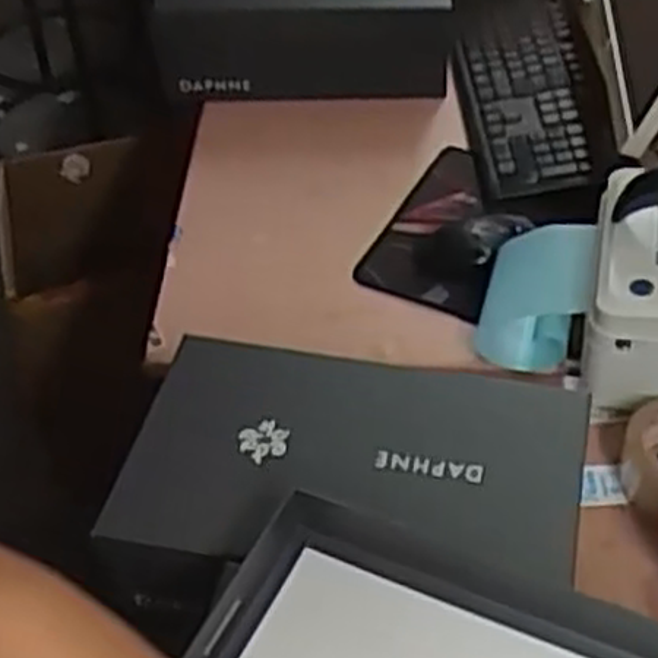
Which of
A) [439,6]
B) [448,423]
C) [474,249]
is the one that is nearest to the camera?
[448,423]

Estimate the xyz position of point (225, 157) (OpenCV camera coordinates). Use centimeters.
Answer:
(-10.1, -17.0, 109.4)

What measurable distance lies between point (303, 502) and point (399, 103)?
1.894ft

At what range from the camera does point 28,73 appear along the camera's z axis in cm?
224.6

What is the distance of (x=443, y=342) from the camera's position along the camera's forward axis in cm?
90.9

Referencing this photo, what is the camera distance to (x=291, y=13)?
1057mm

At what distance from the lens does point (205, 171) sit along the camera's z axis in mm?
1077

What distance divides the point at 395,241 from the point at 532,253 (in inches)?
5.64

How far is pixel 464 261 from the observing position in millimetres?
954

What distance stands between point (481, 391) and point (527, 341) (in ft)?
0.352

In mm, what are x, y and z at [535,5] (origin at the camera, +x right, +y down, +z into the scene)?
(218, -341, 1137)

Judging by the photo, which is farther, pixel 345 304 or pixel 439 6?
pixel 439 6

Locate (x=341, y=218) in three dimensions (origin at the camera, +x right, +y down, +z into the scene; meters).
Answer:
(0.012, -0.105, 1.042)

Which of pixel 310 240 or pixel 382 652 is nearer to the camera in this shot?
pixel 382 652

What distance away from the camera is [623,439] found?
0.824 metres

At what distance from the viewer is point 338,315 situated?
0.945m

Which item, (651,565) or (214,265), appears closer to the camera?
(651,565)

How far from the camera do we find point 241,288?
38.01 inches

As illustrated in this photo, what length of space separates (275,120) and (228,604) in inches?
24.20

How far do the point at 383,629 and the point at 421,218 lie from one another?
469 millimetres

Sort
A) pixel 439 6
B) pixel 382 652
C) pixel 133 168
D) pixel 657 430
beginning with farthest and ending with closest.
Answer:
pixel 133 168 → pixel 439 6 → pixel 657 430 → pixel 382 652

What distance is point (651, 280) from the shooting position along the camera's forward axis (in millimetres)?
787

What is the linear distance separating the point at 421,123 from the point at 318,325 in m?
0.278
